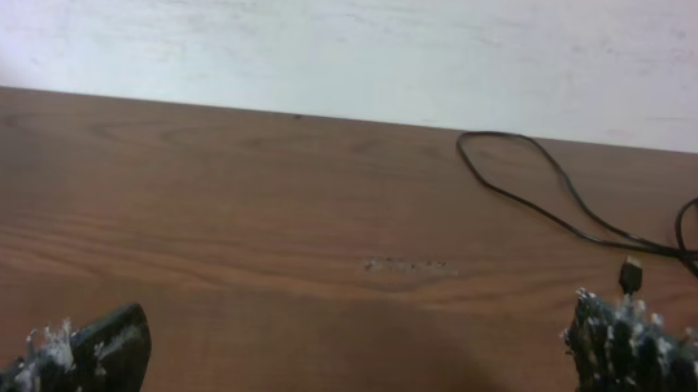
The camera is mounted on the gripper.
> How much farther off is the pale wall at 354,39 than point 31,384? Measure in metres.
By about 0.488 m.
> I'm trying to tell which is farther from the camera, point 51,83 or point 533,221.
My answer is point 51,83.
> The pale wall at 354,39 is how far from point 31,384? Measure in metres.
Estimated: 0.546 m.
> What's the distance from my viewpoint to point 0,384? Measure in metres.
Close to 0.065 m.
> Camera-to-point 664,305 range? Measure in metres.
Depth: 0.345 m.
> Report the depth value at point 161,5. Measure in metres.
Estimated at 0.542 m.
